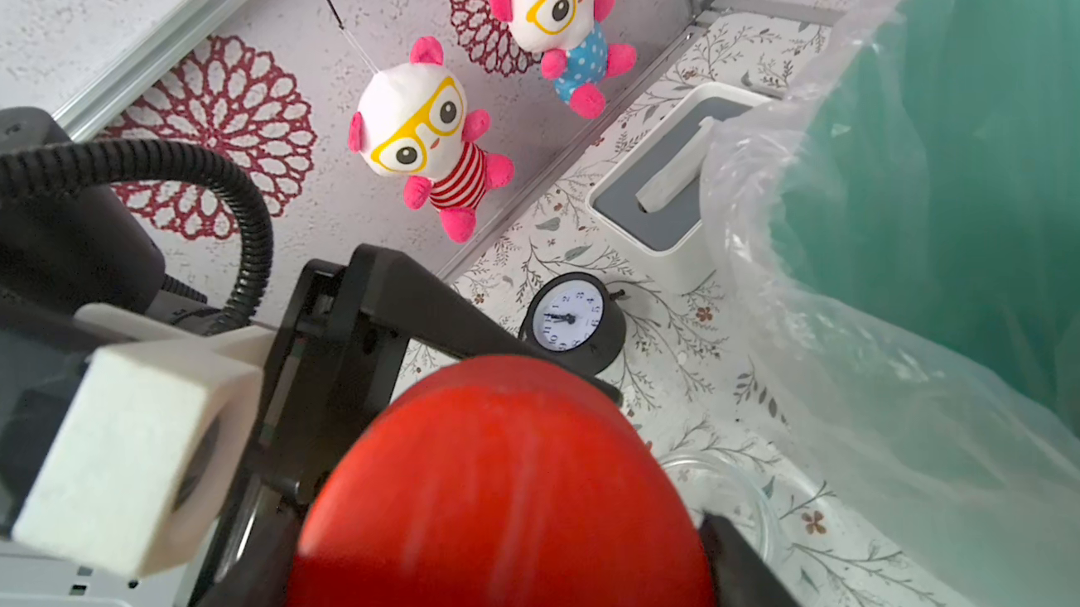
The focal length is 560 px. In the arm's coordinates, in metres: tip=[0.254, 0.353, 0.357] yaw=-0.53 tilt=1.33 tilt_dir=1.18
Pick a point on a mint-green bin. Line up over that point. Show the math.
Mint-green bin: pixel (1005, 219)
Where the gripper would land: (502, 551)
Gap right in the image ≈ 0.185 m
Gap up in the image ≈ 0.186 m
Image right, in the arm's axes = (cos(yaw), sin(yaw)) = (cos(-0.53), sin(-0.53)) = (0.863, -0.506)
Image up, in the arm's axes = (-sin(yaw), cos(yaw)) = (0.506, 0.863)
Move = gap right × image right + gap up × image up = 0.185 × (0.863, -0.506) + 0.186 × (0.506, 0.863) = (0.254, 0.067) m
Goal = tip + move = (0.254, 0.353) + (0.254, 0.067) = (0.508, 0.420) m
Distance to move = √(0.254² + 0.067²) = 0.263 m
Lined up already (within 0.02 m)? 0.263 ≥ 0.02, so no
